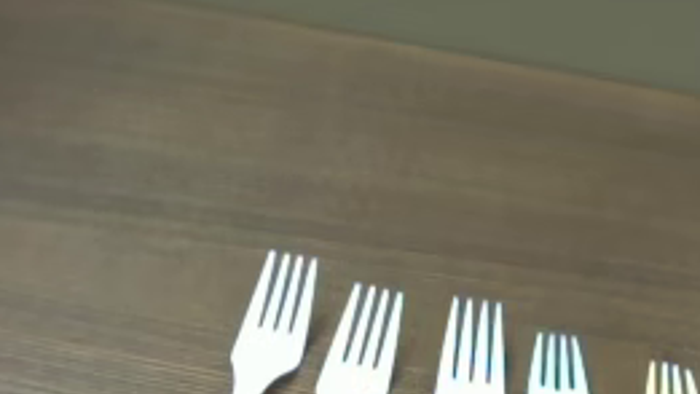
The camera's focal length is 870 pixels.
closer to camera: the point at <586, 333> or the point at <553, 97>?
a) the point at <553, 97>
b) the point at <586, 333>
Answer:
b
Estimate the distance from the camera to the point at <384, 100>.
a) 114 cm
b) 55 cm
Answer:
b
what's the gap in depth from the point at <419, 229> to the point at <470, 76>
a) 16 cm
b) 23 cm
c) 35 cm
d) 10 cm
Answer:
a
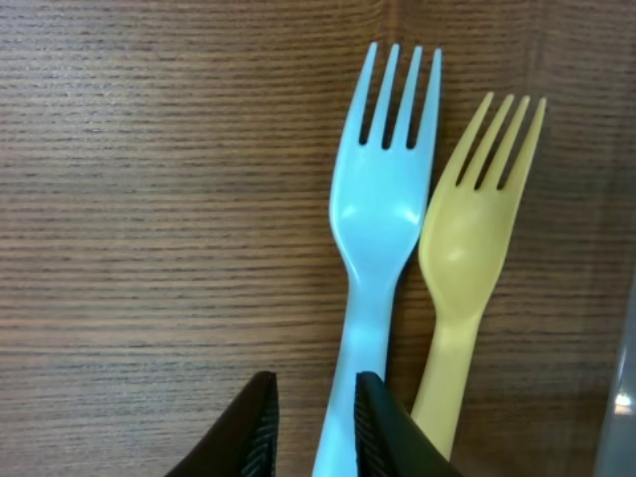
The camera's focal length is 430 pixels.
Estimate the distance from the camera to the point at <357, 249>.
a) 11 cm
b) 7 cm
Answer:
a
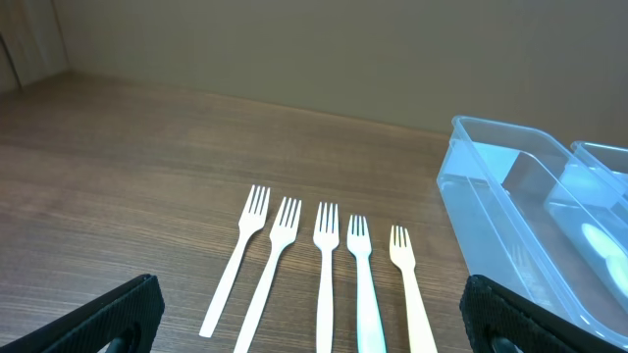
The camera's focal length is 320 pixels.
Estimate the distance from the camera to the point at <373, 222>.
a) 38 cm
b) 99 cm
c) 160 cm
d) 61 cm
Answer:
a
